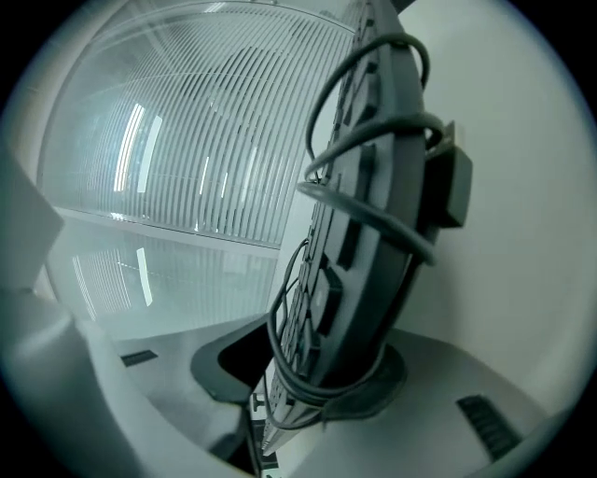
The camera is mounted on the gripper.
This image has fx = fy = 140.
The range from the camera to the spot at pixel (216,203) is 35.6 cm.
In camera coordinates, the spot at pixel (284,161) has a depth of 36.8 cm.
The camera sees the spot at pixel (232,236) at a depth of 38.9 cm.
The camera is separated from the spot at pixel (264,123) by 32.2 cm.
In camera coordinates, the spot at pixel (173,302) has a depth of 38.7 cm.
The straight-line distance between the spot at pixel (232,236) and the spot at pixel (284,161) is 26.0 cm.
